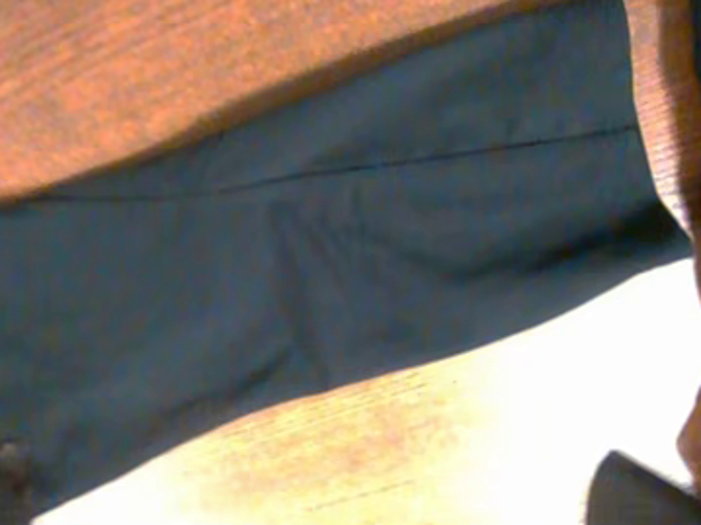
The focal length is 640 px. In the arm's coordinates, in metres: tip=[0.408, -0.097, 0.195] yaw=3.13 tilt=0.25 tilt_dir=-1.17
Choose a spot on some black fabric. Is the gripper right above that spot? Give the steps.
Black fabric: at (245, 272)
Spot straight below the gripper: (353, 235)
Gap right in the image ≈ -0.052 m
Gap up in the image ≈ -0.020 m
Image right, in the arm's axes = (cos(yaw), sin(yaw)) = (cos(3.13), sin(3.13)) = (-1.000, 0.012)
Image up, in the arm's axes = (-sin(yaw), cos(yaw)) = (-0.012, -1.000)
Move = gap right × image right + gap up × image up = -0.052 × (-1.000, 0.012) + (-0.020) × (-0.012, -1.000) = (0.052, 0.019) m
Target = tip + move = (0.408, -0.097) + (0.052, 0.019) = (0.460, -0.078) m
Length of the move = √(0.052² + 0.019²) = 0.055 m
Lined up (within 0.02 m)? 0.055 ≥ 0.02, so no
